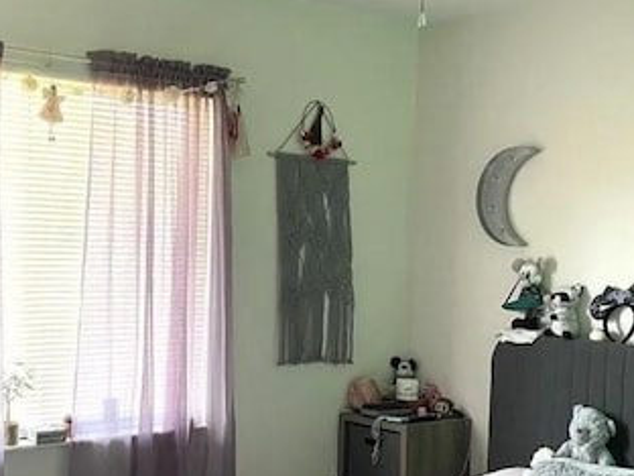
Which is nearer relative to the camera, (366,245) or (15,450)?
(15,450)

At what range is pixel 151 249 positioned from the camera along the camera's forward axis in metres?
3.47

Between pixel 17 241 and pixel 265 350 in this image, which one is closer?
pixel 17 241

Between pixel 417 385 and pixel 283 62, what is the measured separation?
4.93ft

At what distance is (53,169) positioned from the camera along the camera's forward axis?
3.34 metres

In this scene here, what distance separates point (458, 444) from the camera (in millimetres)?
4031

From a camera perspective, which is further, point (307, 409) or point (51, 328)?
point (307, 409)

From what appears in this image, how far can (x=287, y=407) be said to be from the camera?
3950 mm

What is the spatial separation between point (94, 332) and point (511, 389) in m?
1.65

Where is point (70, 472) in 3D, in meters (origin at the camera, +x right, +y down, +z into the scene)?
(-0.88, 0.83, 3.32)

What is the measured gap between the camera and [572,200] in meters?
3.78

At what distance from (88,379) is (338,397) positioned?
3.95 ft

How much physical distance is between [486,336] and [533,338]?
0.98 feet

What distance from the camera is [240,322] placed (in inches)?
149

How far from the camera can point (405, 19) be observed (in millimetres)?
4278

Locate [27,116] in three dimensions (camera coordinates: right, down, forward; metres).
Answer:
(-1.00, -0.41, 3.29)

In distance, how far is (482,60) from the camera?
162 inches

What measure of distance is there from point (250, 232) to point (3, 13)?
4.05 feet

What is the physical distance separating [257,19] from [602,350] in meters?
1.83

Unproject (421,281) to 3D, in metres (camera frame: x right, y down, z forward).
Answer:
(0.47, 0.20, 4.32)

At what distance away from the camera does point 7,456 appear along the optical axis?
321 cm
